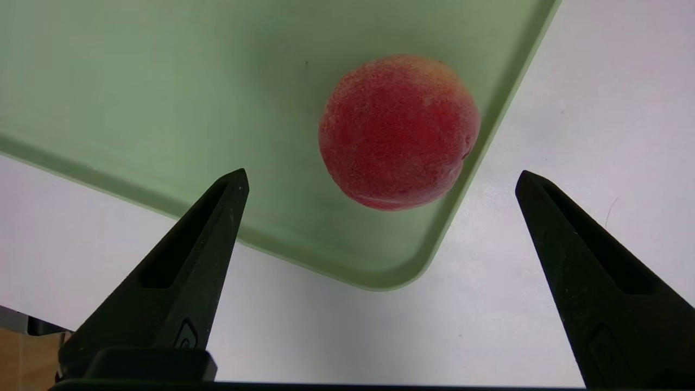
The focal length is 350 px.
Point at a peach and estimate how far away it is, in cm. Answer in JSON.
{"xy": [398, 130], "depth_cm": 13.2}
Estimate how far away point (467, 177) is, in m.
0.202
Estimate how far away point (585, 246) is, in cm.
8.3
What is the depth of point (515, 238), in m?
0.216
